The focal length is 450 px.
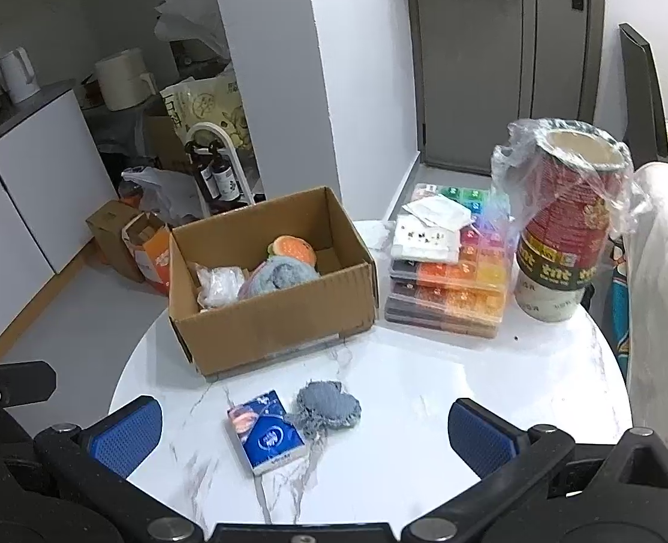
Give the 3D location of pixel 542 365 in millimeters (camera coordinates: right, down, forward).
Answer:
(226, 97, 436)

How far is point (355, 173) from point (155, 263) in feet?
2.499

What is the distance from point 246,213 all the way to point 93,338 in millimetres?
1306

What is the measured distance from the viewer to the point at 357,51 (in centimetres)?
117.1

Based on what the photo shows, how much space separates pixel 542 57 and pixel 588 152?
59.95 inches

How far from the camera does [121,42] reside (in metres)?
1.966

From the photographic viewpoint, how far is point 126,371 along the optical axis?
486mm

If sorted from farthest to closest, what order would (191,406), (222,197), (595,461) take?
(222,197)
(191,406)
(595,461)

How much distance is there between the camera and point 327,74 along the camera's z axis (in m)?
1.017

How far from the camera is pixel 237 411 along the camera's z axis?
1.348ft

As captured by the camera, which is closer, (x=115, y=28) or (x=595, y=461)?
(x=595, y=461)

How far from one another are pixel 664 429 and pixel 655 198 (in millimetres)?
686

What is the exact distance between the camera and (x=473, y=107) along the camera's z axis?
5.991 ft

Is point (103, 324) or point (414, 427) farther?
point (103, 324)

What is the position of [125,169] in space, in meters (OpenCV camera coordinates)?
(-0.916, -0.463, 1.800)

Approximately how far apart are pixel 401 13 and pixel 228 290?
149.0 centimetres

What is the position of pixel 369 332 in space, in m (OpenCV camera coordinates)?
(0.039, 0.068, 0.497)

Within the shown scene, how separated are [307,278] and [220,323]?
107 millimetres

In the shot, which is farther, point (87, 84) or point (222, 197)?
point (87, 84)

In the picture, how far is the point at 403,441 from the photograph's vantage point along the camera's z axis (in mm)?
395

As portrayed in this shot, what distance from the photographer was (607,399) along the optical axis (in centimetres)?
39.2

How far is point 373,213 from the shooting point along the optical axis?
156.0 centimetres

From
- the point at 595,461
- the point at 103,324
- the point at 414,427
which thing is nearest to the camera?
the point at 595,461
